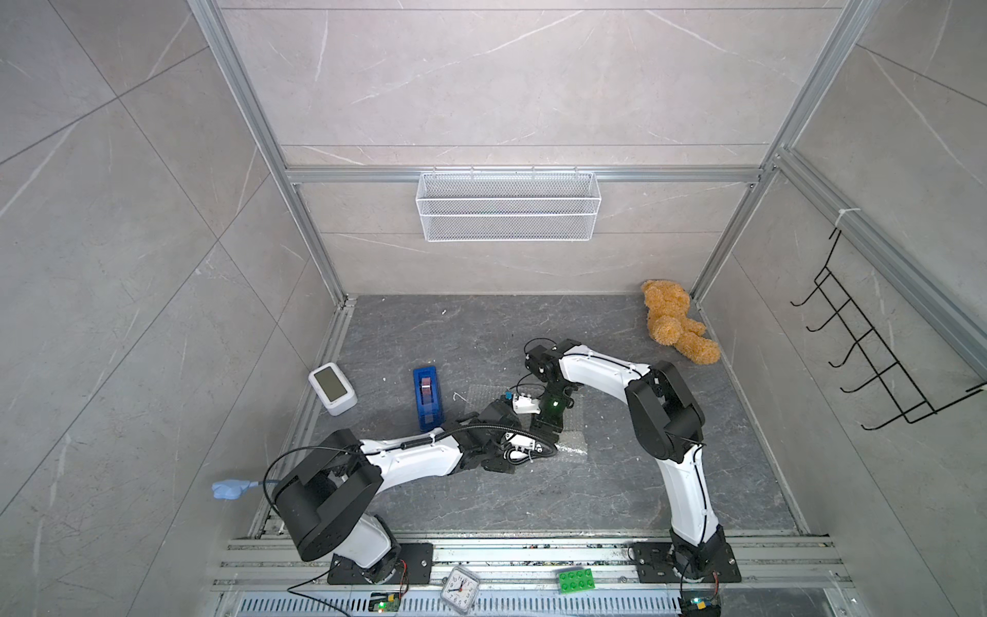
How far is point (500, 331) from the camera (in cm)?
114.8
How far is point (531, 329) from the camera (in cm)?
114.6
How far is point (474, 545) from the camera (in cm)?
78.6
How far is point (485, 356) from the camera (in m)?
1.083
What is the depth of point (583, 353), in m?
0.705
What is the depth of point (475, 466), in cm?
67.3
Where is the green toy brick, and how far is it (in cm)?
(580, 580), 70.1 cm
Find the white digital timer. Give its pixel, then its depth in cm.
(332, 386), 96.6 cm
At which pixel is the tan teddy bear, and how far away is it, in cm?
(664, 318), 96.7 cm
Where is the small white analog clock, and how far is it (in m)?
(460, 587), 0.708 m
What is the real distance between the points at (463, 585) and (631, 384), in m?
0.504
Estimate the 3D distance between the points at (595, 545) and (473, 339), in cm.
61.1
